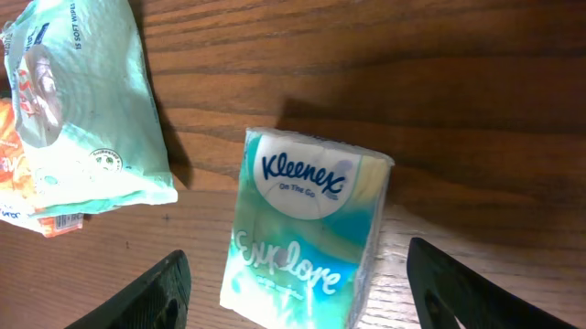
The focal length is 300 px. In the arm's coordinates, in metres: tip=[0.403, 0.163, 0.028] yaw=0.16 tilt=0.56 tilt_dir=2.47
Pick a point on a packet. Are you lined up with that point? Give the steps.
Packet: pixel (312, 190)
Where the gripper would land: (296, 266)
Error right in the picture ≈ 0.006 m
Error up in the picture ≈ 0.025 m
Picture right, in the arm's axes = (cos(yaw), sin(yaw)) = (cos(0.16), sin(0.16)) = (0.987, 0.159)
Picture up, in the arm's axes = (-sin(yaw), cos(yaw)) = (-0.159, 0.987)
Move = error right × picture right + error up × picture up = 0.006 × (0.987, 0.159) + 0.025 × (-0.159, 0.987) = (0.002, 0.026) m
Target = tip + move = (0.403, 0.163) + (0.002, 0.026) = (0.405, 0.189) m
Length of the move = √(0.002² + 0.026²) = 0.026 m
Lined up (within 0.02 m)? 0.026 ≥ 0.02, so no
